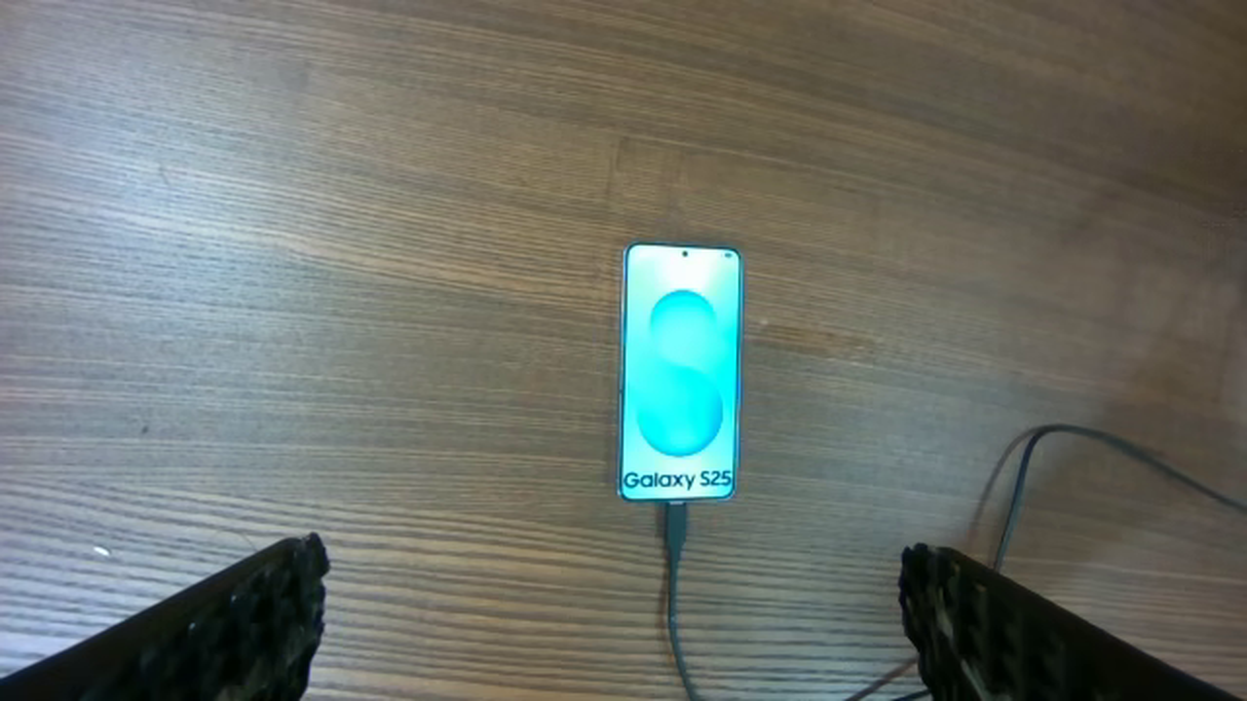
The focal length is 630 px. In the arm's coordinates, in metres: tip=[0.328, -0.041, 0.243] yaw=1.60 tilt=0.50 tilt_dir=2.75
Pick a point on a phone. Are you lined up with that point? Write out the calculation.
Phone: pixel (682, 279)
Where the gripper would land: (518, 413)
Offset right in the picture: about 0.089 m
Offset up in the picture: about 0.075 m
Picture right, in the arm's axes = (cos(yaw), sin(yaw)) = (cos(1.60), sin(1.60)) = (-0.029, 1.000)
Picture up, in the arm's axes = (-sin(yaw), cos(yaw)) = (-1.000, -0.029)
Move = offset right * picture right + offset up * picture up = 0.089 * (-0.029, 1.000) + 0.075 * (-1.000, -0.029) = (-0.078, 0.087) m
New position = tip + move = (0.328, -0.041) + (-0.078, 0.087) = (0.250, 0.046) m
Length of the move = sqrt((-0.078)^2 + 0.087^2) = 0.117 m
Lined up (within 0.02 m)? 0.117 >= 0.02, so no
